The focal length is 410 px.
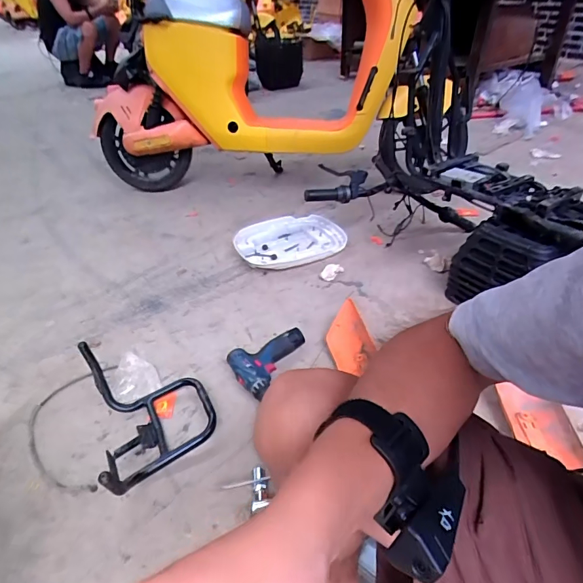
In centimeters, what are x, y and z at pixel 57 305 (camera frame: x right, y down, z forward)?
(-64.8, 3.9, 114.6)

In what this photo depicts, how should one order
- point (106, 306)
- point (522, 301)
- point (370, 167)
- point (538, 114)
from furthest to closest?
1. point (538, 114)
2. point (370, 167)
3. point (106, 306)
4. point (522, 301)

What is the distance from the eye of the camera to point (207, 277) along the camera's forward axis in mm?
1255

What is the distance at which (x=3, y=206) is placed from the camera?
1705 mm

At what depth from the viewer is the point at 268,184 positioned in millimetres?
1844

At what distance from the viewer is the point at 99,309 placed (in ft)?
3.743

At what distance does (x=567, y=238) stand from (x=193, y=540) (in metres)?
0.941

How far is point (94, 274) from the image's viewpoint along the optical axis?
1231 millimetres

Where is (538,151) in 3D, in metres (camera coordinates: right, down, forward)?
(1.220, -0.692, 2.049)

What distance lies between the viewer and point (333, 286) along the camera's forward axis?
1196mm

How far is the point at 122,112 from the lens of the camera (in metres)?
1.525

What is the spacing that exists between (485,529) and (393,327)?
84.5 cm

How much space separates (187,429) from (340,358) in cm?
37.0

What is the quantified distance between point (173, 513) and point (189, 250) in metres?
0.843

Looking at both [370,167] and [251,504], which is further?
[370,167]

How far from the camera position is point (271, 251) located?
4.373 feet

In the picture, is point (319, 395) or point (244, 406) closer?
point (319, 395)

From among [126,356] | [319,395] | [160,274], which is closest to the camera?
[319,395]

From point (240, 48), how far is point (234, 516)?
1397 mm

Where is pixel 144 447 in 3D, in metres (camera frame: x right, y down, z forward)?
(-0.285, 0.303, 0.803)

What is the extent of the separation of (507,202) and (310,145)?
0.799 m

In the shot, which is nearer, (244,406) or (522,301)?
(522,301)

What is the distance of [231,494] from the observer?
723 millimetres
